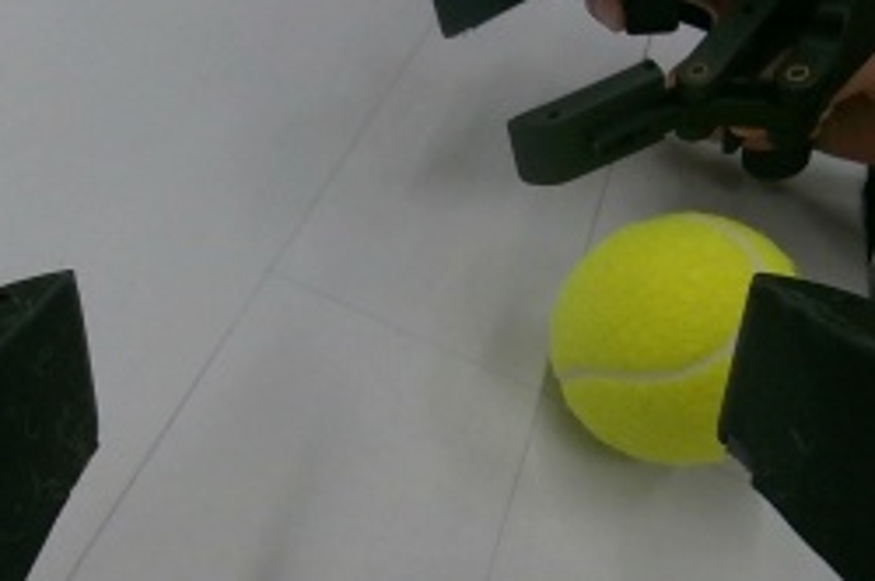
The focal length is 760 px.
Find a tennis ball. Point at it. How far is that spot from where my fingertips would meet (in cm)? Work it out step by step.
Where the fingertips would meet: at (394, 345), depth ≈ 10.8 cm
Tennis ball: at (645, 316), depth ≈ 18.4 cm
Forward = object depth - fingertip depth = 18.4 - 10.8 = 7.6 cm
Right of the fingertips ≈ 6.5 cm
Down from the fingertips ≈ -1.0 cm
Straight-line distance = √(forward² + right² + down²) = √(7.6² + 6.5² + (-1.0)²) = 10.1 cm
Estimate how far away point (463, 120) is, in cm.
30.5
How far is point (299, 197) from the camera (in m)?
0.260
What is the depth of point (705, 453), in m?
0.191
